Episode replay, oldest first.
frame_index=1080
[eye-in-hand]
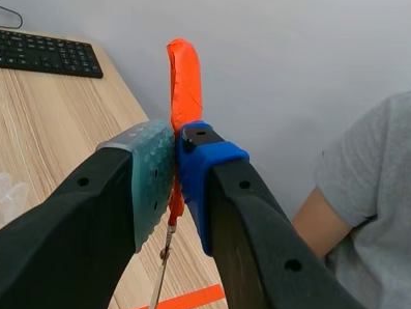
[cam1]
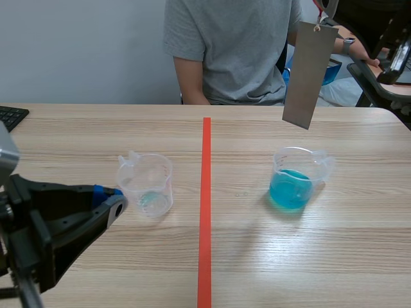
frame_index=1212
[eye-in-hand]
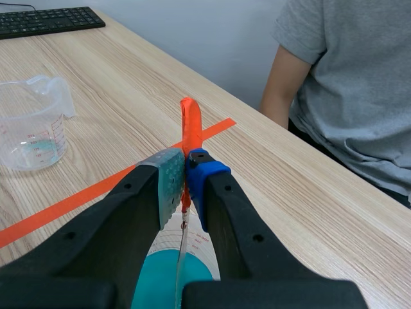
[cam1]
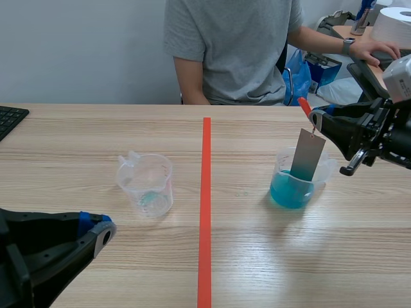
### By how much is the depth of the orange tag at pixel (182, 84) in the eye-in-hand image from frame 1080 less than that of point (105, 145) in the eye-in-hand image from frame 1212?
23.6 cm

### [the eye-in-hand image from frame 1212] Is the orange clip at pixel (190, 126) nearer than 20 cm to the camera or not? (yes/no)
yes

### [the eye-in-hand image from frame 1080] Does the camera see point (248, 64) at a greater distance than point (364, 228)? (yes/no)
yes

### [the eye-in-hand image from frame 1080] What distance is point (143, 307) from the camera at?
about 46.7 cm

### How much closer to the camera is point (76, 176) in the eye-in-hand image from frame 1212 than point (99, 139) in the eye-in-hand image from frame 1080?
34.4 cm

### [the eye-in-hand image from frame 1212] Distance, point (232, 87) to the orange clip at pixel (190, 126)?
about 88.3 cm

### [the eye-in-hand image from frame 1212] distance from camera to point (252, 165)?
about 37.9 cm

